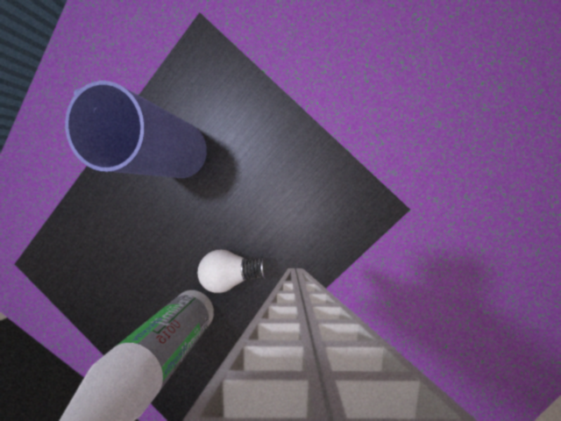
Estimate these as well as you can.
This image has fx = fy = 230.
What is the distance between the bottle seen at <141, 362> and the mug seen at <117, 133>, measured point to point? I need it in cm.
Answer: ~22.2 cm.
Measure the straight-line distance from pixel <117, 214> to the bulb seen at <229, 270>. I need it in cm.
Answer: ~19.2 cm.
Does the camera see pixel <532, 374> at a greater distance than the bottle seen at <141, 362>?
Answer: Yep.
